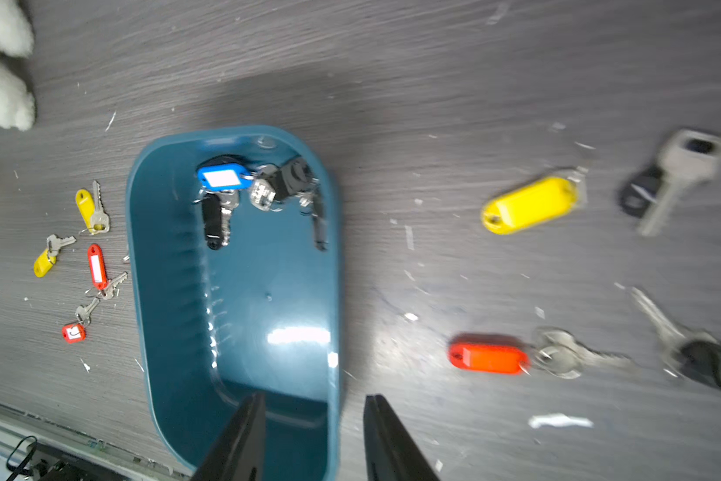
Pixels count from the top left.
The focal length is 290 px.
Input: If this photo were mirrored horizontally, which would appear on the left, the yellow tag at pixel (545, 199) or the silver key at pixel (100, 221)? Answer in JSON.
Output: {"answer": "the yellow tag"}
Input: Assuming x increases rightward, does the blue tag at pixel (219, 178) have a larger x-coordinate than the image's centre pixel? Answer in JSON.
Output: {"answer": "no"}
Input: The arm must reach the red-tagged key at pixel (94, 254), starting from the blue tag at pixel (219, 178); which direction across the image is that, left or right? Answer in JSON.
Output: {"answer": "left"}
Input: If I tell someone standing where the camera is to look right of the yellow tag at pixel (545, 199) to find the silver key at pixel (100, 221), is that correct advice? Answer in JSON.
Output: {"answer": "no"}
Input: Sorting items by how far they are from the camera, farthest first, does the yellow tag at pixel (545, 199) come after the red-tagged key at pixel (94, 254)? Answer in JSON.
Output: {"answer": "yes"}
